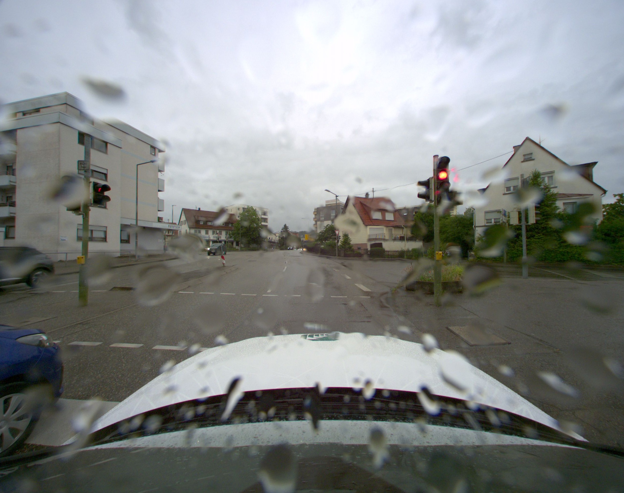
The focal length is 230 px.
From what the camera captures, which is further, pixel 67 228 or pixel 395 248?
pixel 395 248

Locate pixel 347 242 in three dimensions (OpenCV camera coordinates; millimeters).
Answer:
(4284, -311, 31966)

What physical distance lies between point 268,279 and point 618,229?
23.7 meters

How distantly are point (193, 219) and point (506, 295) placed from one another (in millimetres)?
78855

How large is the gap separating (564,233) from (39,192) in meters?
43.2

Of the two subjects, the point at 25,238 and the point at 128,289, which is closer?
the point at 128,289

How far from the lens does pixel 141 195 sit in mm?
29179

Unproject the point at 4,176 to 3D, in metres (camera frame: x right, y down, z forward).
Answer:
(-29.33, -6.36, 21.97)

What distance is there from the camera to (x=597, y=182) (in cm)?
1800

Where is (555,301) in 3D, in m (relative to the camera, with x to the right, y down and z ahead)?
(5.43, 1.25, 5.31)

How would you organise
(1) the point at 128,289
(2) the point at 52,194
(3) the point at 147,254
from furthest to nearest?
(3) the point at 147,254
(2) the point at 52,194
(1) the point at 128,289

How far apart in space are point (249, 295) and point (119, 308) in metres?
3.08

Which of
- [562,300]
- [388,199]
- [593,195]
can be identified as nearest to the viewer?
[562,300]

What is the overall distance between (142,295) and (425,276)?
341 inches

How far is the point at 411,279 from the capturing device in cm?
741

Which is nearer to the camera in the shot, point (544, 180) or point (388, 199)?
point (544, 180)

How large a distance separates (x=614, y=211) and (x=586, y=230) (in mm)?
13891

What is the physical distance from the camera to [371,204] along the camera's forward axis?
3536cm

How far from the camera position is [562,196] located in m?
19.0

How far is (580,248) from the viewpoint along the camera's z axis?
16.8 m

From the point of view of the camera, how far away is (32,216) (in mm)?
20613

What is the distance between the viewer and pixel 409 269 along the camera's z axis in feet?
25.2

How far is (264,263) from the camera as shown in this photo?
61.2 feet
